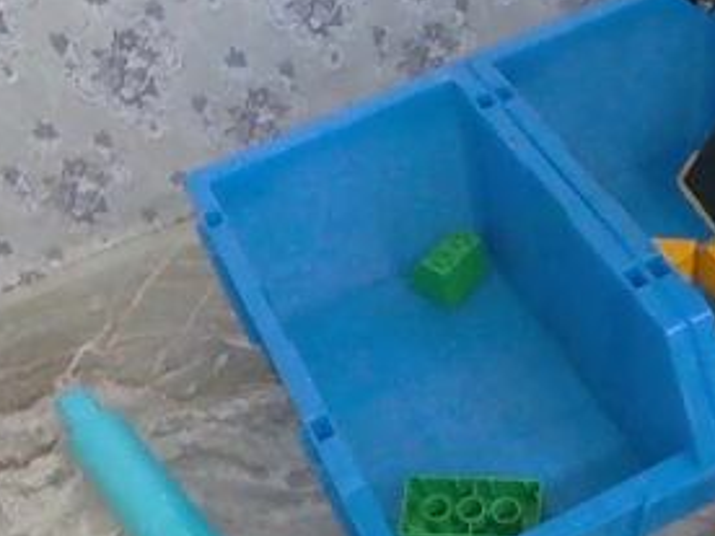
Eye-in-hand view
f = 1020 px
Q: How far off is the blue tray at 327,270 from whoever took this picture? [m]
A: 0.567 metres
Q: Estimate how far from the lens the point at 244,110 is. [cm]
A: 64.9 centimetres
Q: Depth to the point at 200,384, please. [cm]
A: 56.8 centimetres
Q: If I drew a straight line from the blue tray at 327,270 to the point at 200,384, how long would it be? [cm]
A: 9.4 centimetres
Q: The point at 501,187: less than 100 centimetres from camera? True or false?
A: True
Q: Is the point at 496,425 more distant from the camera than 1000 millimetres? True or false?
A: False
